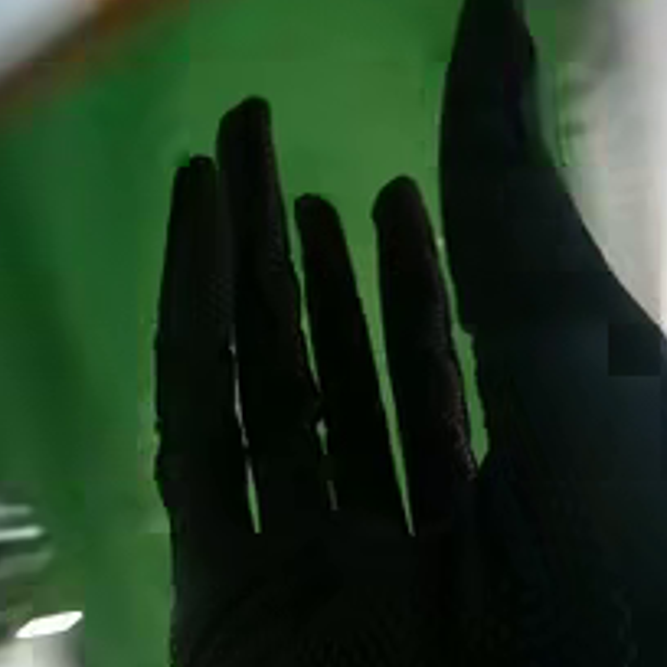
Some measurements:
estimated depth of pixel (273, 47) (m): 0.409
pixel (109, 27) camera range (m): 0.358
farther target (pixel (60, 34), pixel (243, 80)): pixel (243, 80)
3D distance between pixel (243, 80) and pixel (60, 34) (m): 0.163
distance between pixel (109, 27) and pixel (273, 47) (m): 0.157
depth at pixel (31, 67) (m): 0.345
